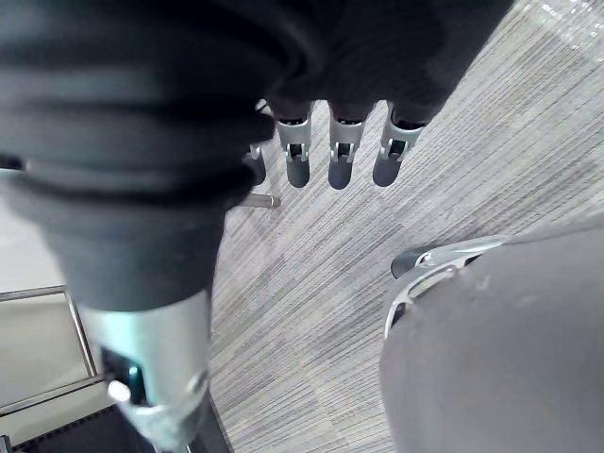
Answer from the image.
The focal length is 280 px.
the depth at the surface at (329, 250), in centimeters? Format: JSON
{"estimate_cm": 69.5}
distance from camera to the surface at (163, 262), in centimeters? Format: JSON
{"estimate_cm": 6.2}
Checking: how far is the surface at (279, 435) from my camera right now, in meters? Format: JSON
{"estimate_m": 0.819}
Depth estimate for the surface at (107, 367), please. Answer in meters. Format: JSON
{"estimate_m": 0.073}
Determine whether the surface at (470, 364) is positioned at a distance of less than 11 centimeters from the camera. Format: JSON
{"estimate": false}
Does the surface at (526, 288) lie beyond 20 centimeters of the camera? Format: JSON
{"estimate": false}
